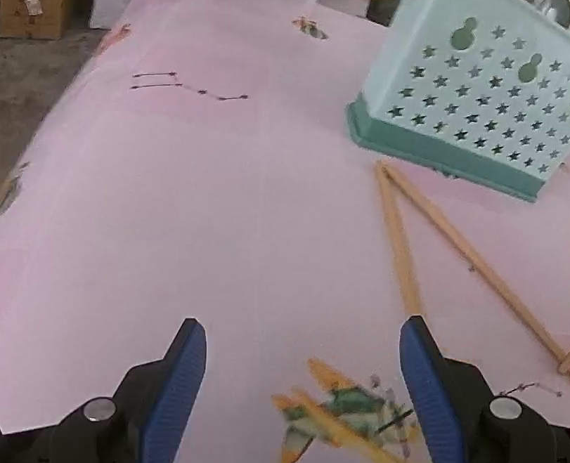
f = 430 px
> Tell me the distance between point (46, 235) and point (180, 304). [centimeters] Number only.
7.0
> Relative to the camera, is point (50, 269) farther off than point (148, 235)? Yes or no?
No
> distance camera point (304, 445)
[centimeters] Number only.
14.6
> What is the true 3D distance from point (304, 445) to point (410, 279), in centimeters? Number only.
11.1
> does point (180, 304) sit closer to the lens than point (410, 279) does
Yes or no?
Yes
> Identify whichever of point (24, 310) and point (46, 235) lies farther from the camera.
point (46, 235)
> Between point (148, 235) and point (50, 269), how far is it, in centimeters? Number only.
4.8
